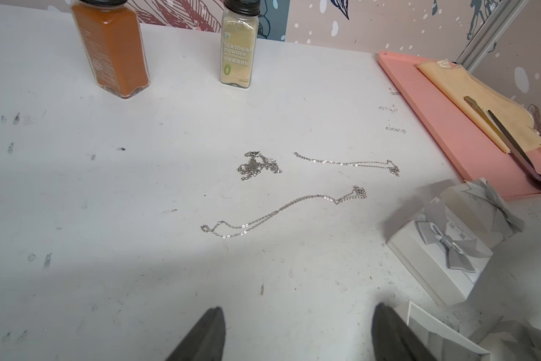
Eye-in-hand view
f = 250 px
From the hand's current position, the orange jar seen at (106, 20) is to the left.
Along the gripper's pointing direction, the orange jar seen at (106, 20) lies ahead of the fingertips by 0.208 metres.
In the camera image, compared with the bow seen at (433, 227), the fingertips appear lower.
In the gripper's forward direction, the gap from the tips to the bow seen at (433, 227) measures 0.137 metres.
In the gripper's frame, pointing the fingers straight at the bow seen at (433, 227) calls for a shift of 0.135 metres right and 0.065 metres down.
